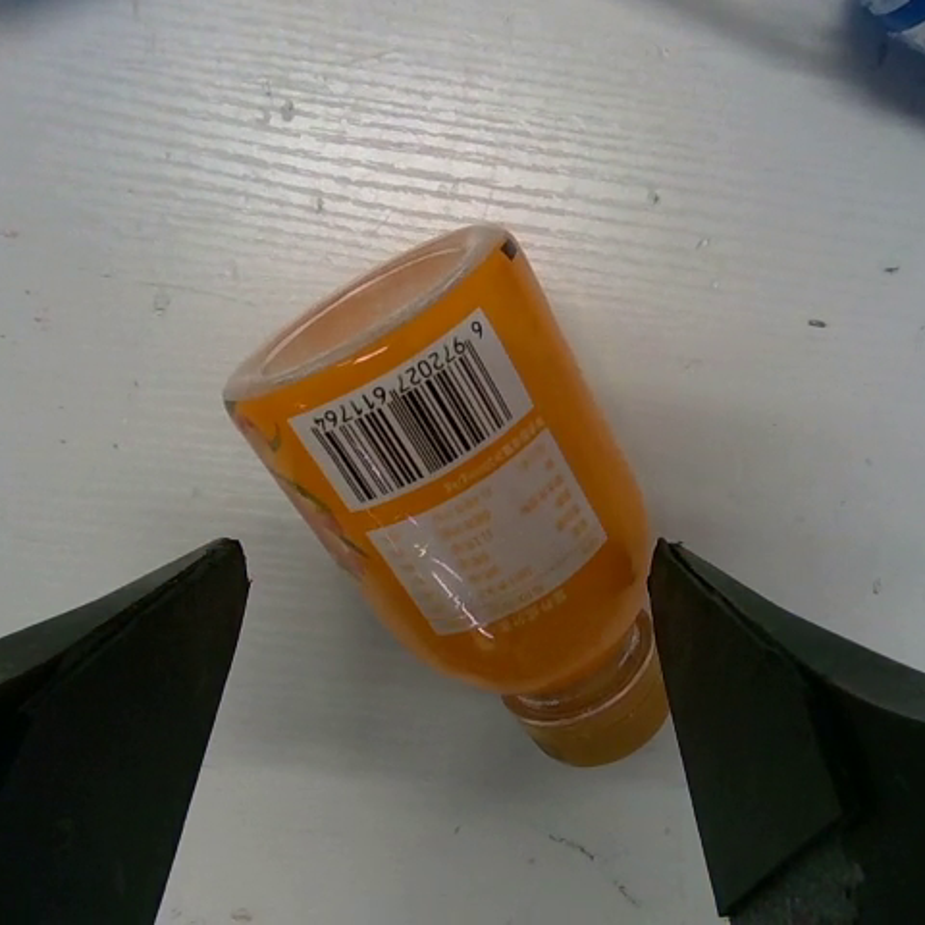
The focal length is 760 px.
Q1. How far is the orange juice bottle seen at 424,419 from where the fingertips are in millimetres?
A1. Measured at the fingertips, my distance to the orange juice bottle seen at 424,419 is 37 mm.

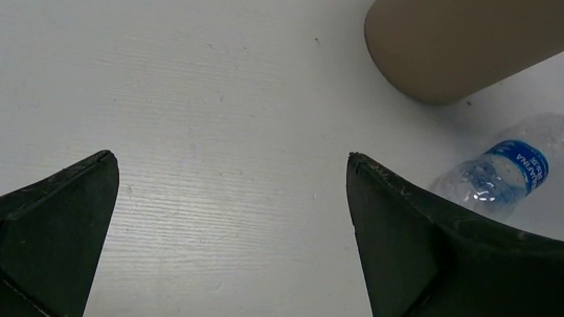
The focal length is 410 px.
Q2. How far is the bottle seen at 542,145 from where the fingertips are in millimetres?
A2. Measured at the fingertips, my distance to the bottle seen at 542,145 is 420 mm.

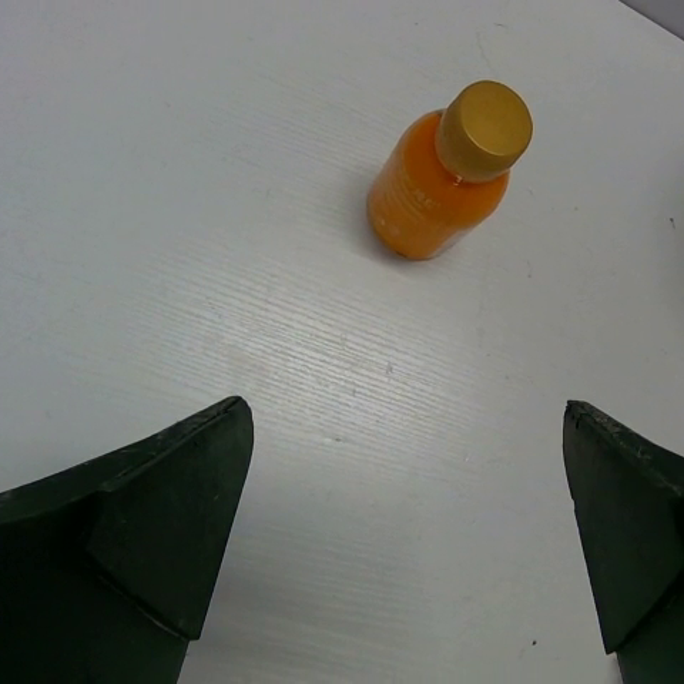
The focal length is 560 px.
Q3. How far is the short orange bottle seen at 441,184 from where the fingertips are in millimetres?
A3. Measured at the fingertips, my distance to the short orange bottle seen at 441,184 is 160 mm.

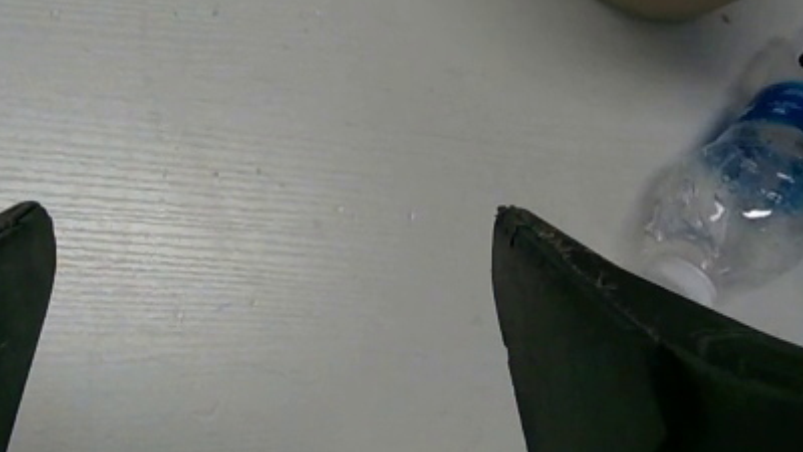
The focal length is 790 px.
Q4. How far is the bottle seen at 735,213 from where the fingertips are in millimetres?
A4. Measured at the fingertips, my distance to the bottle seen at 735,213 is 335 mm.

